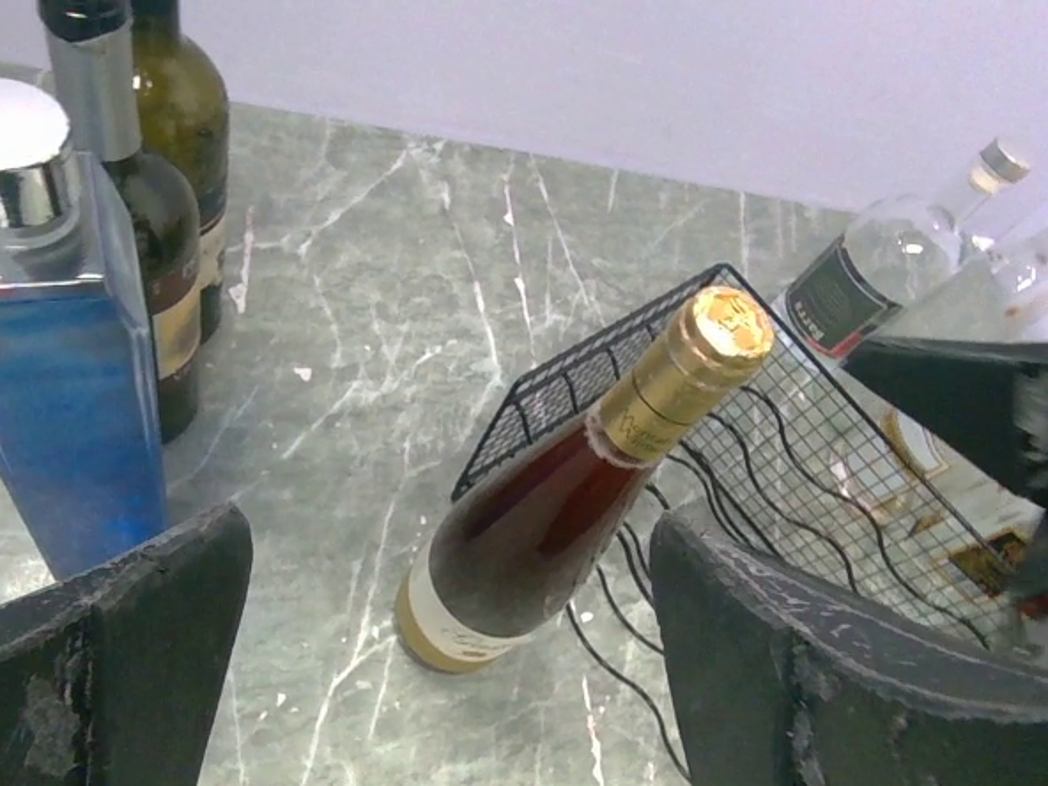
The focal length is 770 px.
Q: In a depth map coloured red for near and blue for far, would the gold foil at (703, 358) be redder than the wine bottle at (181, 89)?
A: Yes.
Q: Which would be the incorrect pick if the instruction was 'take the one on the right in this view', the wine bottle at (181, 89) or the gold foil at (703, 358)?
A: The wine bottle.
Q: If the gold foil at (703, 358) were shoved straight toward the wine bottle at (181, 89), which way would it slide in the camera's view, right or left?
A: Left.
